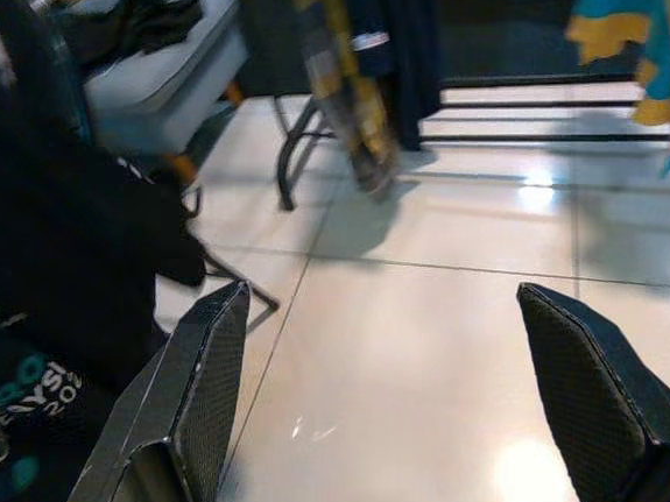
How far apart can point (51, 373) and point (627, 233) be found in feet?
3.00

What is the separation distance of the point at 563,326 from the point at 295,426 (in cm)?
78.3

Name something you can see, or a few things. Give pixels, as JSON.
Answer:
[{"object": "gray bin", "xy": [167, 61]}]

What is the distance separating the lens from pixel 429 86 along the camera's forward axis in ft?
2.83

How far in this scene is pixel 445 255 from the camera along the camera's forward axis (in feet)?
3.06

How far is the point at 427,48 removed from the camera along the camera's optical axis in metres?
0.80

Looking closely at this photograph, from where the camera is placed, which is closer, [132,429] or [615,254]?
[132,429]

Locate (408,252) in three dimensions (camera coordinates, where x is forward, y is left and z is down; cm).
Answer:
(96.3, -14.9, 0.0)

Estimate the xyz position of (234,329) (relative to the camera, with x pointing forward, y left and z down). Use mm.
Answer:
(100, 21, 16)

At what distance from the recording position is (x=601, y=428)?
0.07 m

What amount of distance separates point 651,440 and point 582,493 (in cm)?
2.3

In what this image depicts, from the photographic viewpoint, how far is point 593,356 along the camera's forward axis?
0.257 ft

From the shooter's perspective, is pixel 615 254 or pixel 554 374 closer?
pixel 554 374

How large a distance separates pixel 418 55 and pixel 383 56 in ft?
0.54

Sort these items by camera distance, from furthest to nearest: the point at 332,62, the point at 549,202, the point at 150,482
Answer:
the point at 549,202 > the point at 332,62 > the point at 150,482

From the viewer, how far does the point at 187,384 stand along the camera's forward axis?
75mm

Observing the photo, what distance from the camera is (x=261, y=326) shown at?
94.9 cm

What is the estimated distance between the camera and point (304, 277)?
0.99 metres
